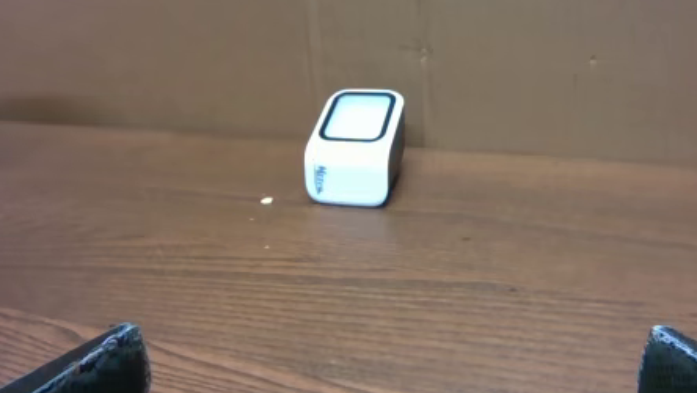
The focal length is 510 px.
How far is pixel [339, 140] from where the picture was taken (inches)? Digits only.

20.7

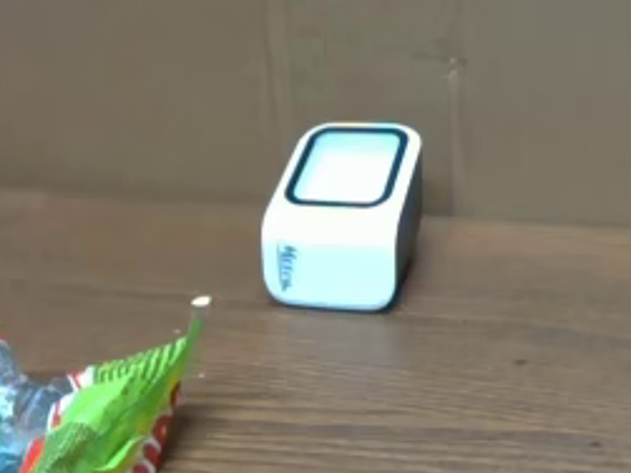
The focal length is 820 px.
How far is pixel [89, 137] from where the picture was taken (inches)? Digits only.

30.7

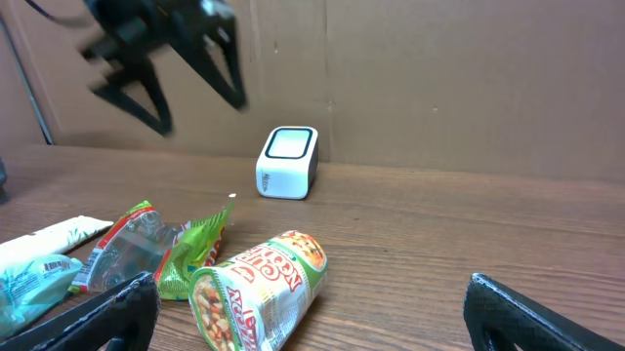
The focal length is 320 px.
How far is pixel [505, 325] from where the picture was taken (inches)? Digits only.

3.0

